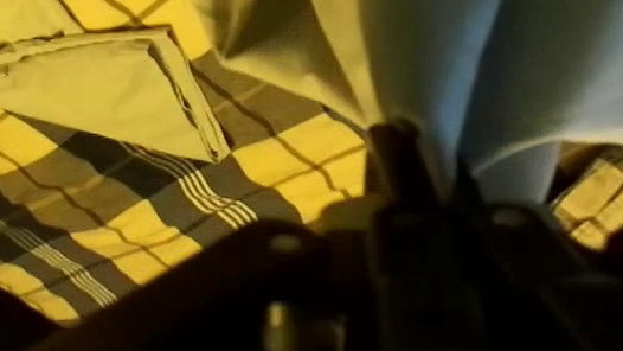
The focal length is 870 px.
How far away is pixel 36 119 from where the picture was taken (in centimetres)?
106.0

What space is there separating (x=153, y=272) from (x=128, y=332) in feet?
4.343

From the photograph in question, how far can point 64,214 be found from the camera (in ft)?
4.220

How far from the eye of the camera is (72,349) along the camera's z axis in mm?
98

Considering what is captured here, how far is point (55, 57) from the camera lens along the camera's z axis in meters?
0.958

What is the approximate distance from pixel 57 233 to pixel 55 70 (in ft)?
1.412

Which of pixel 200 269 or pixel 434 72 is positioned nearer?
pixel 200 269

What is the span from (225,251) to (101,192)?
114.0 centimetres

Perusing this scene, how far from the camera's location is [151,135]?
106.0cm

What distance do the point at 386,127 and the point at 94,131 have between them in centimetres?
94.6

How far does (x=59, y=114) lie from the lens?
1045mm

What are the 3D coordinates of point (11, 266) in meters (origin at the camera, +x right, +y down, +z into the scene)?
(-0.511, 0.154, 1.463)

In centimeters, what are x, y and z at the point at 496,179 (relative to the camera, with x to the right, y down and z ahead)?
(3.7, 0.1, 17.7)

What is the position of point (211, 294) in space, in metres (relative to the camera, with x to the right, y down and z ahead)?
(-0.013, 0.015, 0.109)

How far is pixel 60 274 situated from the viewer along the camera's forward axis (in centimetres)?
146.4

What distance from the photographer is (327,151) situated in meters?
1.060

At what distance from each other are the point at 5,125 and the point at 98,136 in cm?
13.0

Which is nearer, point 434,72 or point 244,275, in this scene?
point 244,275

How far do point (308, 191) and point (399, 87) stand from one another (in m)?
0.970

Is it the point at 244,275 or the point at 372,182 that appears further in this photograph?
the point at 372,182

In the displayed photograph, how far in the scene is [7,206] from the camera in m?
1.299
